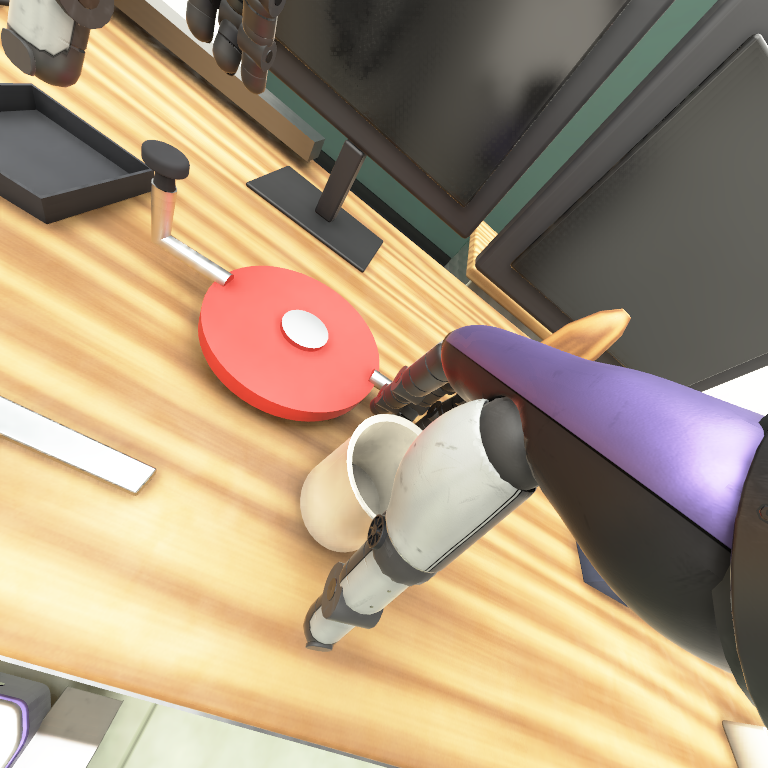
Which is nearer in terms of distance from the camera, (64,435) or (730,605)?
(730,605)

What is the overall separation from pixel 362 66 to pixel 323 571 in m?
0.626

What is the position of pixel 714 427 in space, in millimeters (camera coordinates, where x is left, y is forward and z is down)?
(-79, 73, 10)

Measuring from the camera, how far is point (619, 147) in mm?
370

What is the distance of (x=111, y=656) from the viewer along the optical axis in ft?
0.625

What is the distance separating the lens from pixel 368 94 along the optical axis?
444 mm

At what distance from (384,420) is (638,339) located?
0.499 metres

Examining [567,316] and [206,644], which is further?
[567,316]

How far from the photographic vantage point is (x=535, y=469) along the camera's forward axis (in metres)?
0.106

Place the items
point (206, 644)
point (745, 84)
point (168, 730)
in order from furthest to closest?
point (168, 730), point (745, 84), point (206, 644)

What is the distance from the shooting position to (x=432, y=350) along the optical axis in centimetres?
23.3

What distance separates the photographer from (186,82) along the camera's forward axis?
588mm

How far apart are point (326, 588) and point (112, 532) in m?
0.160

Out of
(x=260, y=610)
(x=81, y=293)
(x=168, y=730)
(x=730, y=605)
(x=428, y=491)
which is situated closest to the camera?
(x=730, y=605)

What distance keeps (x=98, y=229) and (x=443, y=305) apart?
573mm

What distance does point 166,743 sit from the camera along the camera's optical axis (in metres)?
0.635

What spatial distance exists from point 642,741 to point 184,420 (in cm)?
64.7

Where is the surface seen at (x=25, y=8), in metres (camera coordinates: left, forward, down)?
(0.178, 0.153, -0.186)

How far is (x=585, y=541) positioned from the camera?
8.8 cm

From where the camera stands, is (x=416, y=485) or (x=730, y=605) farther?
(x=416, y=485)

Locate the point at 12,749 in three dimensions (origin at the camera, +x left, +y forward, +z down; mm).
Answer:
(482, 400, 474)

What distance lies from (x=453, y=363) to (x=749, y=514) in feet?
0.428

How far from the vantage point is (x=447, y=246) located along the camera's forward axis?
66.40 inches
